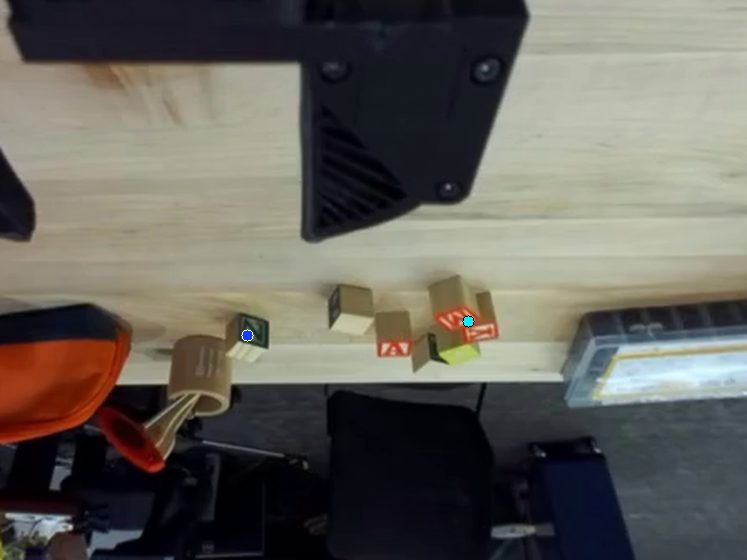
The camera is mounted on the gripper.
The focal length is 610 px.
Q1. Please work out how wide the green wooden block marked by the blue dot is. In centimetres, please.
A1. 3.9

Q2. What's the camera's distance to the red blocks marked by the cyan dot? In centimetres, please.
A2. 50.7

